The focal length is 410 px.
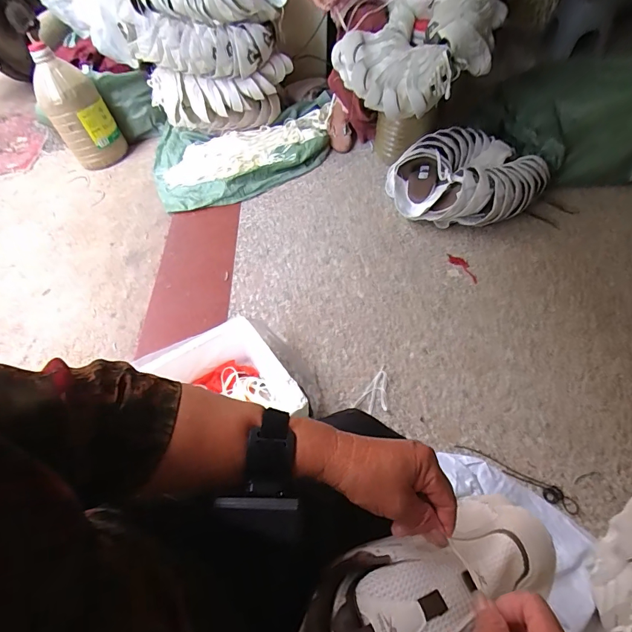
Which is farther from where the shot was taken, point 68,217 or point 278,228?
point 68,217

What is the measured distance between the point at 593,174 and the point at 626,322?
590 millimetres

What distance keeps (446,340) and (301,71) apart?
3.917ft

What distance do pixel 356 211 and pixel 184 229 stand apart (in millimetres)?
548

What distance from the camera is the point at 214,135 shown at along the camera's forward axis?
1497 mm

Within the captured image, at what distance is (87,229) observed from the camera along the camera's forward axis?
1373mm

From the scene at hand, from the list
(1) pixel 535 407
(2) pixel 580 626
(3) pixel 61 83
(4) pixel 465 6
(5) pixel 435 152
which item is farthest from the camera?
(3) pixel 61 83

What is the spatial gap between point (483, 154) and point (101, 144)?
4.580 feet

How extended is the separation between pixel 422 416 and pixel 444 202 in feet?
2.162

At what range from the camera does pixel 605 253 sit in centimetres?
117.2

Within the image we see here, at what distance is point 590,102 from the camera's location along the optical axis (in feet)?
4.299

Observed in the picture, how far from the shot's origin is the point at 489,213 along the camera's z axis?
3.853ft

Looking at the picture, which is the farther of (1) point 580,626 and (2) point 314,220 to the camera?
(2) point 314,220

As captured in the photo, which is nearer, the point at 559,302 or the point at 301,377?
the point at 301,377

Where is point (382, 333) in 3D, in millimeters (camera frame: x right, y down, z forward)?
(169, 45, 1027)

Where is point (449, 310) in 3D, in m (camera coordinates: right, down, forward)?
(0.350, -0.014, 1.069)

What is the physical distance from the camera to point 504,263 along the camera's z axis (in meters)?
1.164

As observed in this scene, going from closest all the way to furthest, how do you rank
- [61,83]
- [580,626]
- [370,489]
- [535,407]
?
[370,489] → [580,626] → [535,407] → [61,83]

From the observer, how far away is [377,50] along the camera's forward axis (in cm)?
107.6

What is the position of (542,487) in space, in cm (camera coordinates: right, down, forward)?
(45.0, 34.0, 80.6)

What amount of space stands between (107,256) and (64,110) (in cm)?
62.9

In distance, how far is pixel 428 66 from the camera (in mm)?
1055

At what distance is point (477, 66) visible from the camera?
3.757ft
